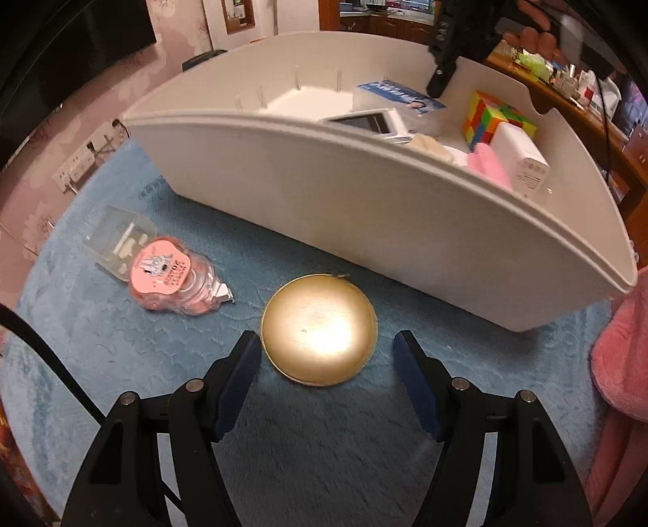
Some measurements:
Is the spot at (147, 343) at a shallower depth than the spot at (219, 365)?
No.
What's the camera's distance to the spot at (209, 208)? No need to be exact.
About 7 inches.
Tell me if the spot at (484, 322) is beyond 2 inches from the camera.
Yes.
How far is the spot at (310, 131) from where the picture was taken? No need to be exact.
About 3 inches.
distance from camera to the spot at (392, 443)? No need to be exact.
About 4 inches.
